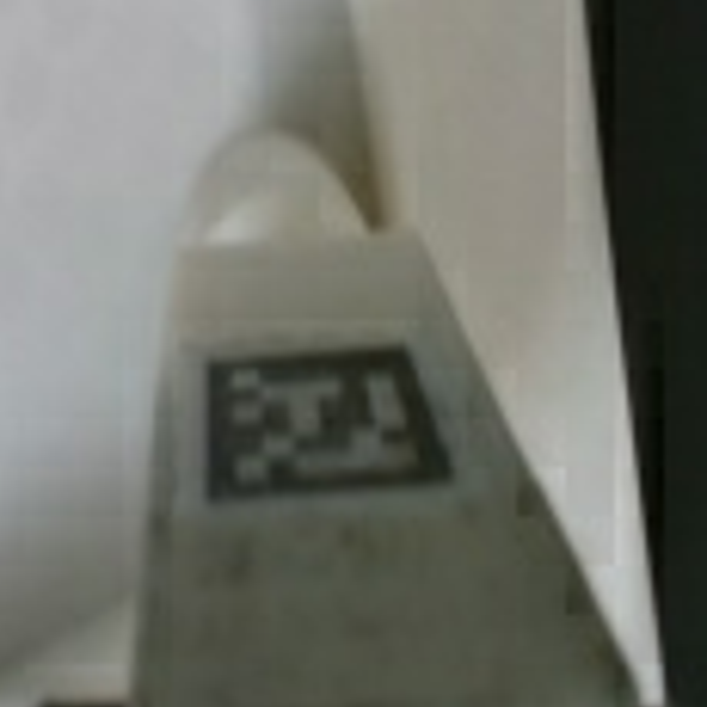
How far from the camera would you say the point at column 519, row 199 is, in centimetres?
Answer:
13.3cm
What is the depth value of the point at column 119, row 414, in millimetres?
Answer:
155mm
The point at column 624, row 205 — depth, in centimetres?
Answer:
16.4cm
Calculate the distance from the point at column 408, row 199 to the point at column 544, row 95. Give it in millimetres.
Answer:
20mm
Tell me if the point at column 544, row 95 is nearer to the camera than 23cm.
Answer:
yes
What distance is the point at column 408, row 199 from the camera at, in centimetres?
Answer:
13.0cm
